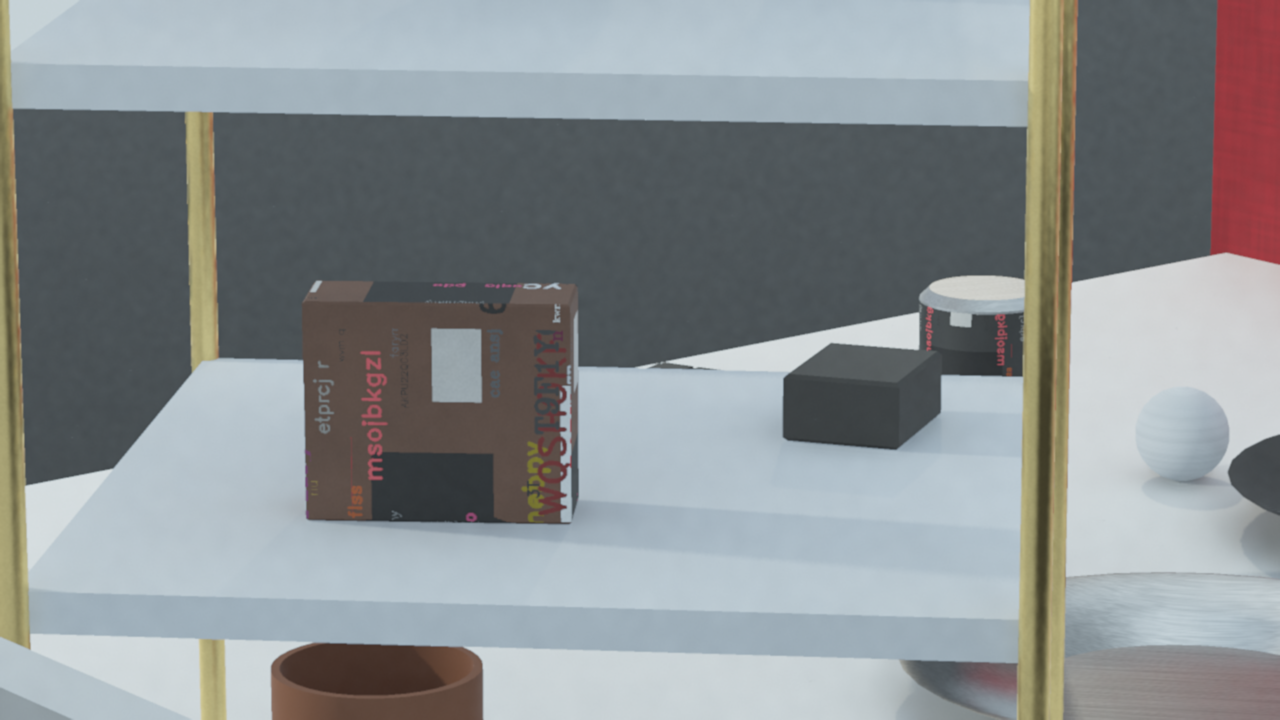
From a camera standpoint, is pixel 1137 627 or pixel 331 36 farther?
pixel 1137 627

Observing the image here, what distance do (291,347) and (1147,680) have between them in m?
3.497

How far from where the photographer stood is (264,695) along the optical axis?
1.854m

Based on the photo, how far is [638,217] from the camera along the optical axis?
5.979 meters

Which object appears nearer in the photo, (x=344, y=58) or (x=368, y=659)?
(x=344, y=58)

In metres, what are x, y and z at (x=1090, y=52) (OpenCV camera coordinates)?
(0.676, -0.461, 7.135)

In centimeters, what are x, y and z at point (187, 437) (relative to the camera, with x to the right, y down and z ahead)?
(-14.9, 2.6, 156.8)

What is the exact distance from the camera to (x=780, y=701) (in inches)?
72.66

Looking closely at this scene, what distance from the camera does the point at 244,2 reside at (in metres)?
1.460

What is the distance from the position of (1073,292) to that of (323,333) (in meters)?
1.133

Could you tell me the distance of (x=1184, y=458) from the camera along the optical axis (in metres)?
2.142

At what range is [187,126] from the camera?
1.654 meters

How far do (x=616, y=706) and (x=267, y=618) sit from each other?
0.466 m

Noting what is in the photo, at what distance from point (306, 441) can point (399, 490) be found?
32 millimetres

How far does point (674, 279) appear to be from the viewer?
221.79 inches

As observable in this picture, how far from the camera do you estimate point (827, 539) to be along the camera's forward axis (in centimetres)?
144.7
